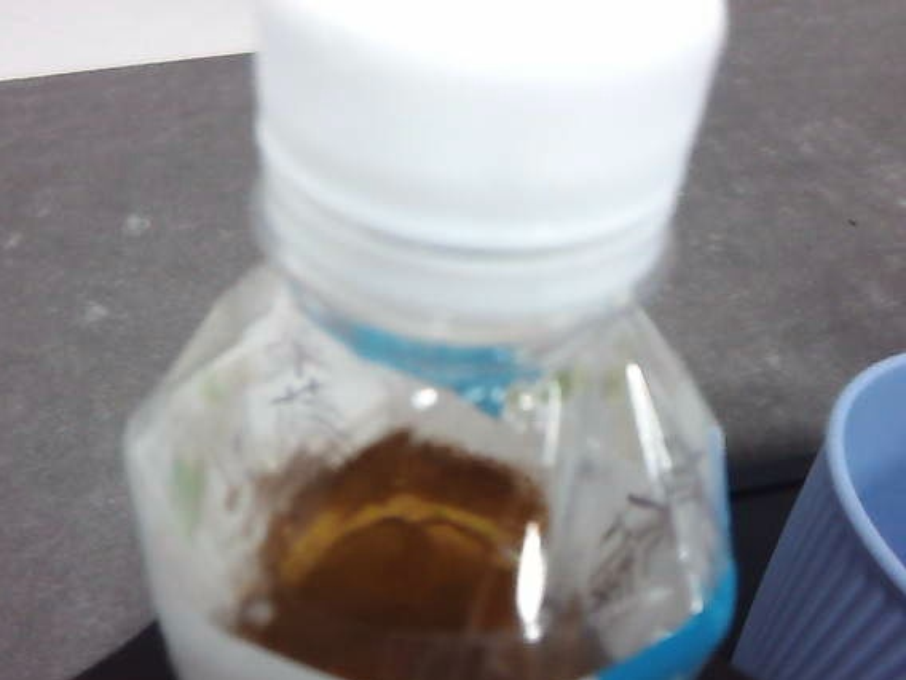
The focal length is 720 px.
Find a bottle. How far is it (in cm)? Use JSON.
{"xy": [425, 470], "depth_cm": 22.2}
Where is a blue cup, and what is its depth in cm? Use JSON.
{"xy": [822, 642], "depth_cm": 15.0}
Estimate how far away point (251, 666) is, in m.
0.073
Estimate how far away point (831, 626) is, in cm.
14.5
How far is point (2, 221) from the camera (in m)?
0.396
